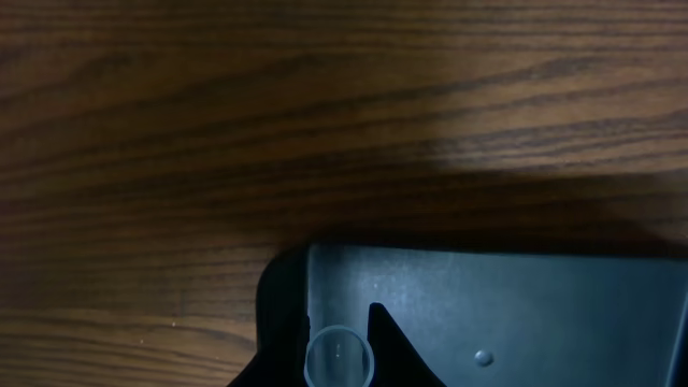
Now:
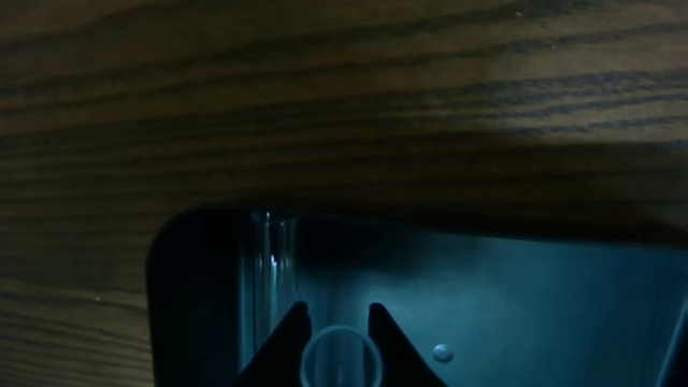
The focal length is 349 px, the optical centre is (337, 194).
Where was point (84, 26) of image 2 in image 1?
[175, 92]
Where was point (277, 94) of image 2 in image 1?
[339, 143]
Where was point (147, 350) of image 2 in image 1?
[223, 370]
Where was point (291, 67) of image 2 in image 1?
[351, 121]
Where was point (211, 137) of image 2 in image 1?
[281, 180]
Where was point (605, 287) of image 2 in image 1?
[618, 293]
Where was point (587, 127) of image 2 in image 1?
[594, 162]
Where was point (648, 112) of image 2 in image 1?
[641, 149]
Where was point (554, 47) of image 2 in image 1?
[563, 101]
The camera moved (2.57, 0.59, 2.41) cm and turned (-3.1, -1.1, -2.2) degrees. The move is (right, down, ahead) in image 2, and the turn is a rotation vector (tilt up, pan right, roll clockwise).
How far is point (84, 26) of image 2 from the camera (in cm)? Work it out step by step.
Match in image 1: (175, 92)
Lens distortion: small
Without the rotation = (175, 92) rotated by (3.1, 1.1, 2.2) degrees = (185, 66)
Shift in x = 185 − 84 = 101 px
Pixels from centre = 185 − 337 = -152 px
Depth = (focal length × move right − pixels from centre × move ahead) ÷ shift = (349 × 2.57 − (-152) × 2.41) ÷ 101 = (896.93 − (-366.32)) ÷ 101 = 1263.25 ÷ 101 = 12.5 cm
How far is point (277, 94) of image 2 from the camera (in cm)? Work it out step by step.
Match in image 1: (339, 143)
Lens distortion: small
Without the rotation = (339, 143) rotated by (3.1, 1.1, 2.2) degrees = (348, 124)
Shift in x = 348 − 277 = 71 px
Pixels from centre = 348 − 337 = 11 px
Depth = (focal length × move right − pixels from centre × move ahead) ÷ shift = (349 × 2.57 − 11 × 2.41) ÷ 71 = (896.93 − 26.51) ÷ 71 = 870.42 ÷ 71 = 12.3 cm
